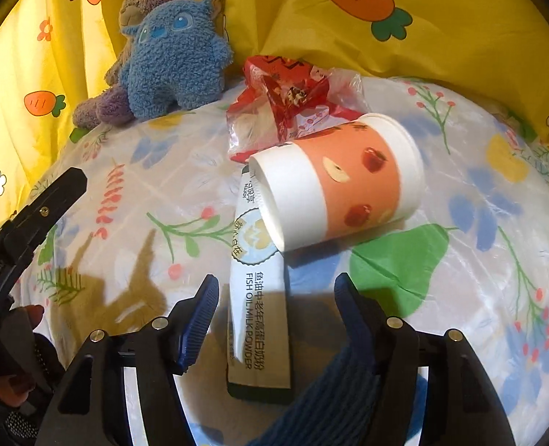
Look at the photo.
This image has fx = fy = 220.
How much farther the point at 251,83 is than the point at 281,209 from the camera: eight centimetres.
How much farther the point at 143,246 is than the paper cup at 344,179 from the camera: seven centimetres.
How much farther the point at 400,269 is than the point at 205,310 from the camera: three centimetres.
